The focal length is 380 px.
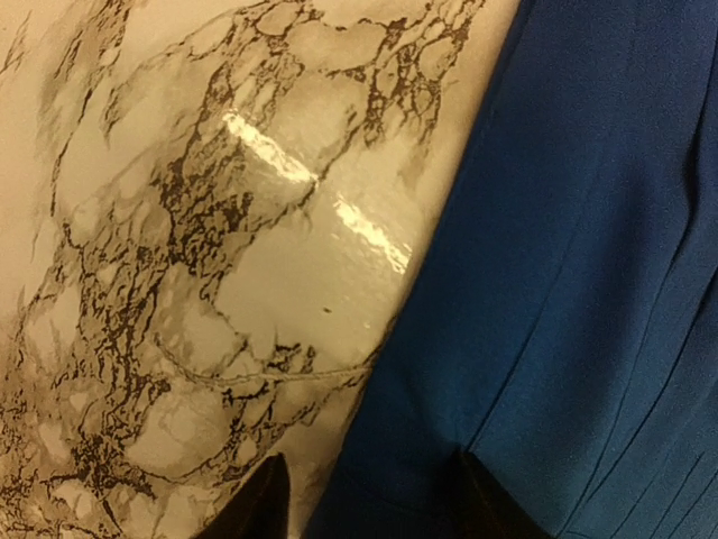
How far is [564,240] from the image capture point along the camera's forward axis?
103 millimetres

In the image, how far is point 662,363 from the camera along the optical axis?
0.378ft

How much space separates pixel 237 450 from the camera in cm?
9.7

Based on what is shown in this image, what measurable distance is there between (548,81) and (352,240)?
0.08 meters

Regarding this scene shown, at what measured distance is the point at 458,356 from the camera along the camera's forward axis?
100 millimetres

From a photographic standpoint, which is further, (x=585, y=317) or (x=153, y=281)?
(x=585, y=317)

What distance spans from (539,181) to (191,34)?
10.4cm

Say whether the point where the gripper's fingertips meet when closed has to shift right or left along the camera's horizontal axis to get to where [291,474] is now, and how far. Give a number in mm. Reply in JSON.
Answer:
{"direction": "left", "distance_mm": 23}

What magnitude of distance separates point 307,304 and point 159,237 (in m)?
0.04

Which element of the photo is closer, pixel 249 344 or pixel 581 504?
pixel 249 344

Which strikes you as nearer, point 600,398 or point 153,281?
point 153,281

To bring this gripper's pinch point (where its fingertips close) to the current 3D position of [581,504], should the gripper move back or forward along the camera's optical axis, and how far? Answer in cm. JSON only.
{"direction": "forward", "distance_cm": 2.6}

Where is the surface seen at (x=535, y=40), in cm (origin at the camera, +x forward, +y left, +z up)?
(9.2, -5.2, 7.2)

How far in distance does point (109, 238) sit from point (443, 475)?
0.391 feet

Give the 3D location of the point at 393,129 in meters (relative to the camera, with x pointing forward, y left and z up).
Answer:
(0.092, -0.007, 0.038)

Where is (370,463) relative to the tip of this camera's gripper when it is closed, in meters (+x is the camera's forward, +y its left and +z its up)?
(0.009, 0.000, -0.002)

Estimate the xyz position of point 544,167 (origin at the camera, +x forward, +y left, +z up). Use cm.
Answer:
(9.8, -5.1, 3.1)

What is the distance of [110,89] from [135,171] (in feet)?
0.08

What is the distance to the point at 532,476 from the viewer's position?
0.365ft

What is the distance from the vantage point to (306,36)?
0.276ft

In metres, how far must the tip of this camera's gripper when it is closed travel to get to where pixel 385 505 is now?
0.03

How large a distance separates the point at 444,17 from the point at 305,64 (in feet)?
0.14

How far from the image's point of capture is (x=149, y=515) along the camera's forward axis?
9.5cm

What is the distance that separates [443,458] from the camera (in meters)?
0.10

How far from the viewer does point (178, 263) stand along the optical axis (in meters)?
0.09
